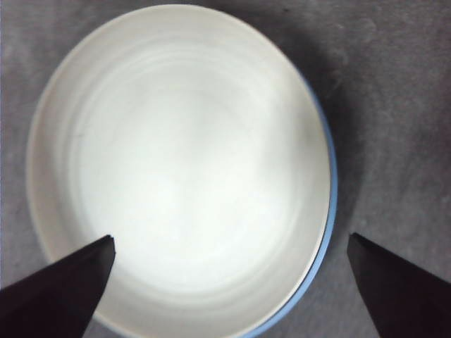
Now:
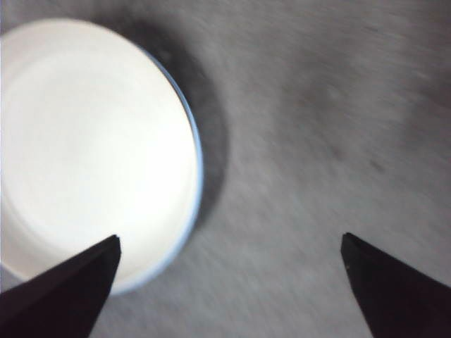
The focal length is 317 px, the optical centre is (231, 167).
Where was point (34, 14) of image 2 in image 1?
[8, 29]
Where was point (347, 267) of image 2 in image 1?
on the gripper
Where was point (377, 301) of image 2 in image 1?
on the gripper
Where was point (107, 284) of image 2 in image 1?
on the gripper
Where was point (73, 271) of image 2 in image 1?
on the gripper
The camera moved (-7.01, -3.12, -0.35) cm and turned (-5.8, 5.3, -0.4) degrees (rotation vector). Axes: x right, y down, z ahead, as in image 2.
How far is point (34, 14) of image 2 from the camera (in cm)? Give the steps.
Same point in image 1: (8, 29)
Lens distortion: small
Without the rotation = (8, 29) rotated by (5.8, -5.3, 0.4) degrees = (-52, -26)
Shift in x = -52 − 34 = -86 px
Pixels from centre = -52 − 231 = -283 px
Depth = (focal length × move right − pixels from centre × move ahead) / shift = (317 × (-7.01) − (-283) × (-0.35)) / (-86) = (-2222.17 − 99.05) / (-86) = -2321.22 / (-86) = 27.0 cm
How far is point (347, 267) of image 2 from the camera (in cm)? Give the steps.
Same point in image 1: it moves with the camera, so can't triangulate
Estimated depth ≈ 11.7 cm
